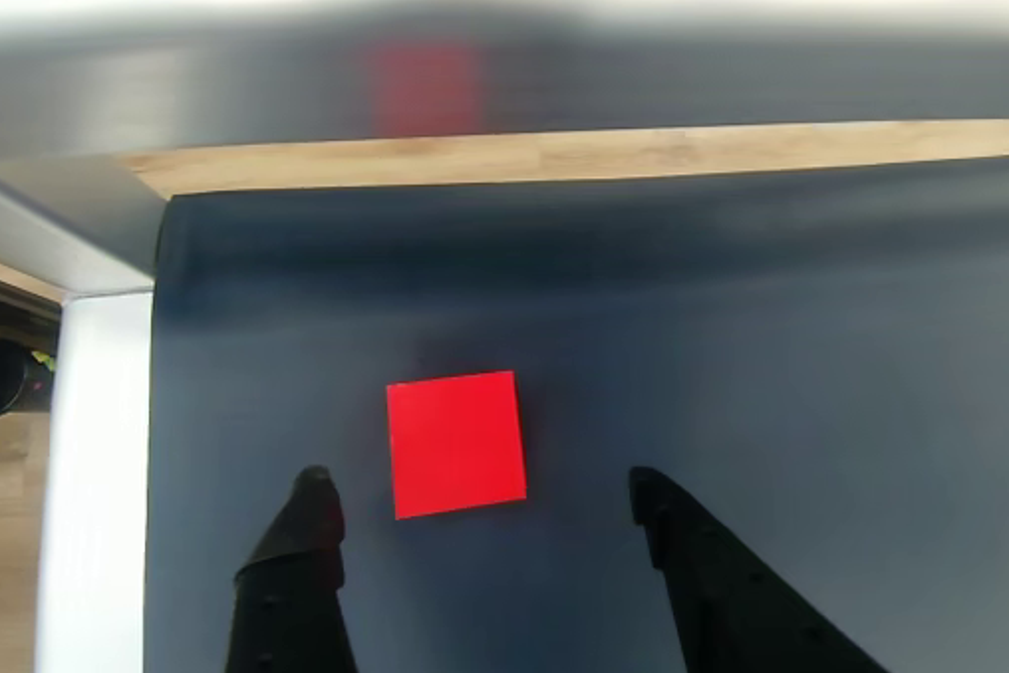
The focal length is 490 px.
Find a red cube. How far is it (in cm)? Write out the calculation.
Location: (455, 441)
Endpoints: (446, 377), (463, 509)
Span in the image = √((463 − 446)² + (509 − 377)²) = 133 px
Real span ≈ 3.0 cm
Distance = focal length × real span / span in the image = 490 × 3.0 / 133 = 11.1 cm
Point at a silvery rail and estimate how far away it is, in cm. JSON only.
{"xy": [559, 14], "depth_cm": 7.4}
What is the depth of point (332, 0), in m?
0.068
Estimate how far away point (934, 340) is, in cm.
17.0
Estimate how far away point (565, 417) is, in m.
0.148
